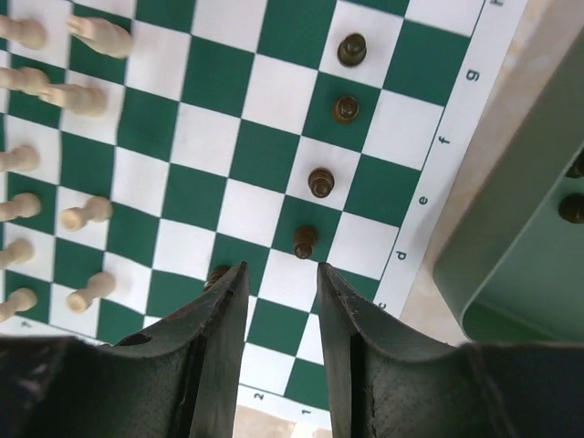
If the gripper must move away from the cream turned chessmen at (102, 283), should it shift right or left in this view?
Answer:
Right.
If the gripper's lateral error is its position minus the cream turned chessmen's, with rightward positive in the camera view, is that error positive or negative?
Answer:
Positive.
